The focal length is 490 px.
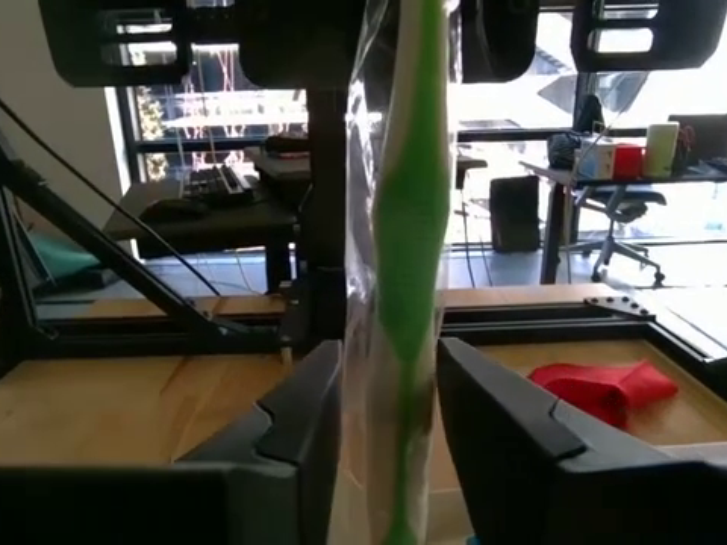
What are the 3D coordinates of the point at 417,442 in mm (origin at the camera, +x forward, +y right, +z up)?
(94, 10, -32)

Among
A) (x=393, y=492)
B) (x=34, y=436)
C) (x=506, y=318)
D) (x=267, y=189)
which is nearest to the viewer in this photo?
(x=393, y=492)

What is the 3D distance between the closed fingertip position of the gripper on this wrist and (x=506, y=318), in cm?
54.1

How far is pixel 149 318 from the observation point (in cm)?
60.7

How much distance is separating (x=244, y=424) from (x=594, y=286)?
2.369 ft

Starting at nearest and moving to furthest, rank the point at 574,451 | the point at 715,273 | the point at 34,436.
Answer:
the point at 574,451
the point at 34,436
the point at 715,273

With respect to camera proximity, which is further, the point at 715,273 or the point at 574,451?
the point at 715,273

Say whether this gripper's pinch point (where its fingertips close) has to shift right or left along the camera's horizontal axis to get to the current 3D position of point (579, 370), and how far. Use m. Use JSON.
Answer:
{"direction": "right", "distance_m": 0.201}

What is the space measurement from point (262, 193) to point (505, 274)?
222.8 cm

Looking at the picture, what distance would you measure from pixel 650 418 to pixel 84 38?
0.484 metres

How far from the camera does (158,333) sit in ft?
1.865

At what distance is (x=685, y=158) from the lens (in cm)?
213.3

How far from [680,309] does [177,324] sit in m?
2.815

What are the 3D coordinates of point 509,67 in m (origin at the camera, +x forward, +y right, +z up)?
(0.122, 0.036, 0.051)

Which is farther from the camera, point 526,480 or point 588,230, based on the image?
point 588,230

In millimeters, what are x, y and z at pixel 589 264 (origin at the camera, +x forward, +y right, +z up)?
(3217, 1473, 55)

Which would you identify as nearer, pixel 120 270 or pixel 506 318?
pixel 120 270

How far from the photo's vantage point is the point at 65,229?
1.660 feet

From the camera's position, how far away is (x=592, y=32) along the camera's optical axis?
0.452 feet

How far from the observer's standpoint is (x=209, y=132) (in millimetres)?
3349

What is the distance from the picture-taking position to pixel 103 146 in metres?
3.119

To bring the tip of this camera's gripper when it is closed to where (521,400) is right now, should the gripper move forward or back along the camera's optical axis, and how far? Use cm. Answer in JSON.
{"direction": "back", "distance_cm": 3.5}

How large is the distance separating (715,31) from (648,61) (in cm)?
1.7

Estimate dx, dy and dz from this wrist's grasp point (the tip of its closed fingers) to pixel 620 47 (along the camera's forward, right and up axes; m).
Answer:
(0.029, 0.064, 0.081)

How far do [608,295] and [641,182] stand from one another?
172.5cm

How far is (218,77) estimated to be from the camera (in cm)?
325.3

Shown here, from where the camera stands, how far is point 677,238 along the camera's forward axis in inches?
132.58
